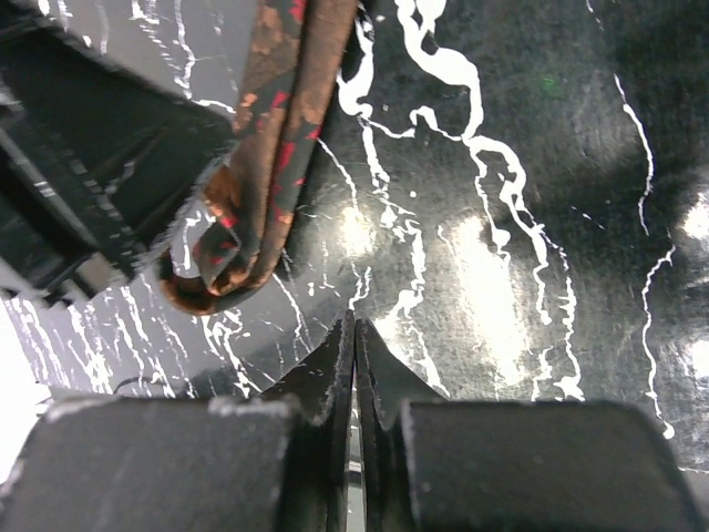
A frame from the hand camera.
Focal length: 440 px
Estimate how far from the lens point (439,202) is. (in cm) No need to be exact.
19 centimeters
Compute the depth of point (146,41) in camera coordinates. (in cm) No need to be exact.
27 centimeters
depth from camera for point (630,105)
(in cm) No need to be exact.
14 centimeters
Is point (164,82) in front of point (240,90), as seen from the camera?
nope
What's the length of the vector from point (146,41) to point (164,82)? (in cm) No need to be exact.
3 centimeters
I'm wondering how far point (478,108) is from point (240,90). (in cm) No need to be exact.
12 centimeters
In this picture, how far from the camera is point (628,293)? (in cm) No need to be exact.
16 centimeters
